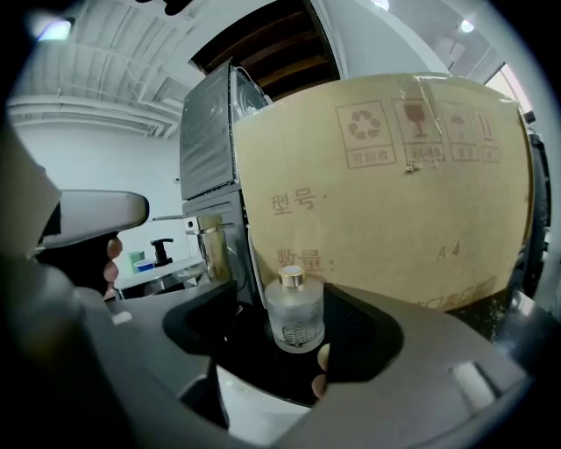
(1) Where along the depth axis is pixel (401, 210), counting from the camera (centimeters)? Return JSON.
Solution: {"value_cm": 10}
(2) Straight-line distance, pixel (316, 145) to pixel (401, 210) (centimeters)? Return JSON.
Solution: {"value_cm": 11}
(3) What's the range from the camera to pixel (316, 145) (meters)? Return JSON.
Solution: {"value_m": 0.12}
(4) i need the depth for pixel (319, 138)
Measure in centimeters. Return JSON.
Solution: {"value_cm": 12}
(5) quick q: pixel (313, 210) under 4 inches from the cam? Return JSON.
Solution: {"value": false}
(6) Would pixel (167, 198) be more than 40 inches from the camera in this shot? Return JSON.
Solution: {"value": true}
